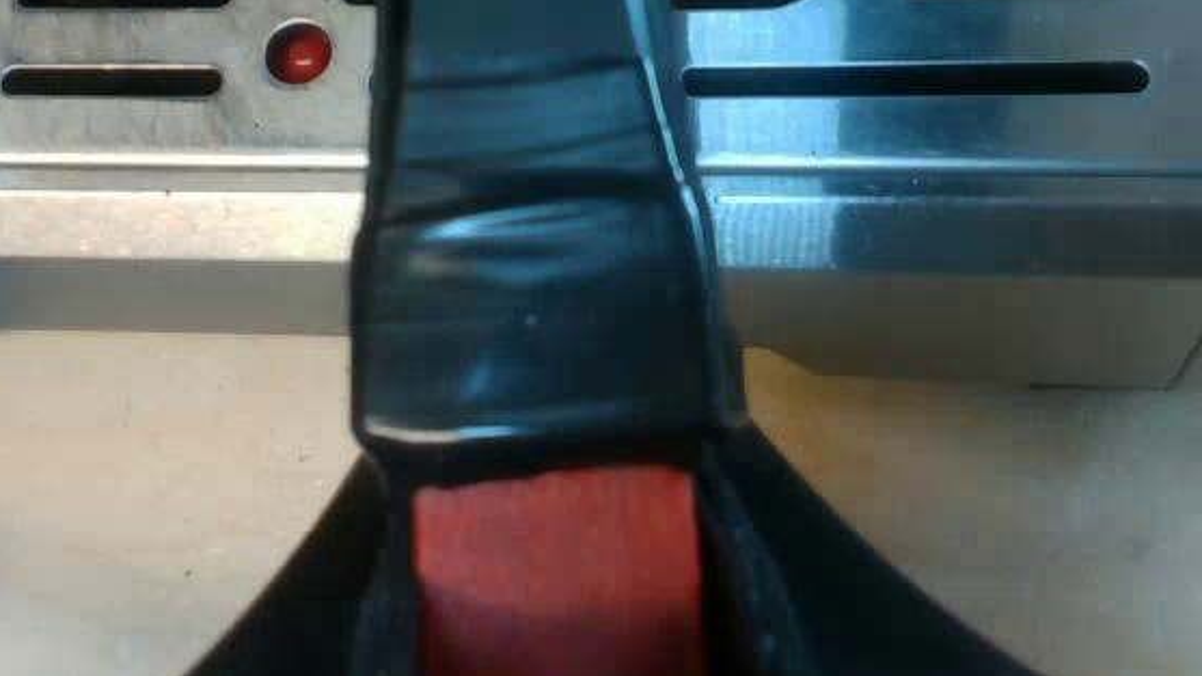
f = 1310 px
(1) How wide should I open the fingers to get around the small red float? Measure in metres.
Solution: about 0.011m
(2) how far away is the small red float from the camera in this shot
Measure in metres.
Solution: about 0.212m
